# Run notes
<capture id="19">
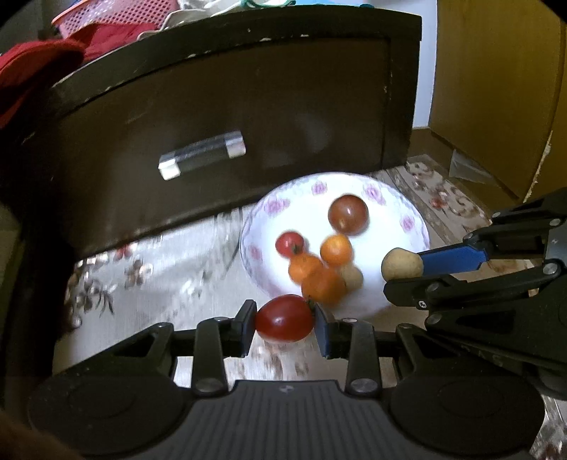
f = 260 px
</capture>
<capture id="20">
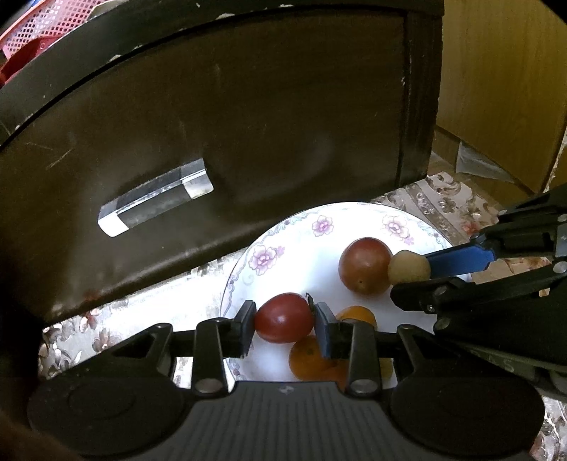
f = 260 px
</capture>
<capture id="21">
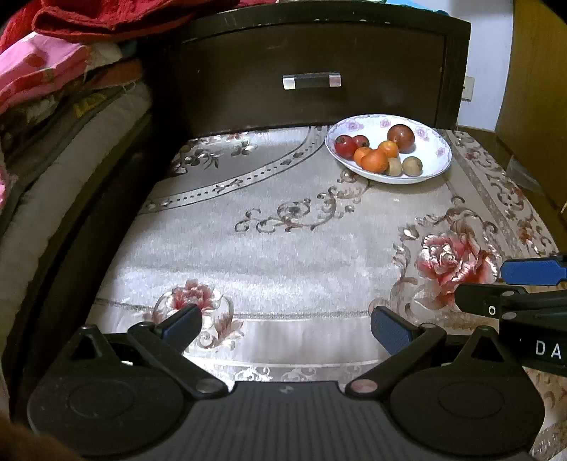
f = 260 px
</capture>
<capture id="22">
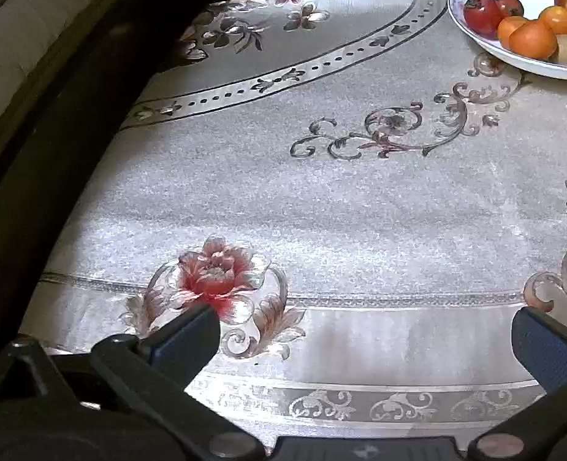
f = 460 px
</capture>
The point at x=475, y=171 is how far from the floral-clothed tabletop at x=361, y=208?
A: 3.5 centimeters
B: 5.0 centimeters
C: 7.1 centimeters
C
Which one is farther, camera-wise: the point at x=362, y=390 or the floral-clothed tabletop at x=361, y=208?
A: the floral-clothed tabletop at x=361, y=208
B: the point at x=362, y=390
A
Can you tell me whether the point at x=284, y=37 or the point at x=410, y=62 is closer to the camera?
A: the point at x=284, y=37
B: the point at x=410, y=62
B
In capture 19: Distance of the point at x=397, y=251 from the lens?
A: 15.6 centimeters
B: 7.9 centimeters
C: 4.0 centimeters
A
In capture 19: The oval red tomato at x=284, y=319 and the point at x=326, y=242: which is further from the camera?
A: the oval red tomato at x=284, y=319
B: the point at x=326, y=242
B
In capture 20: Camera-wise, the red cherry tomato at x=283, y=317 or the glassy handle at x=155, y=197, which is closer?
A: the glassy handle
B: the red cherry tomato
B
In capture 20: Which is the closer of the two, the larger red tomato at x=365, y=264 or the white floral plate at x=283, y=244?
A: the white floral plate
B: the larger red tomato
B
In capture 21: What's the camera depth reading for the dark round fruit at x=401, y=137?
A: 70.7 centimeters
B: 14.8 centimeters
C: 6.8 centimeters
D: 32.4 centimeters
D
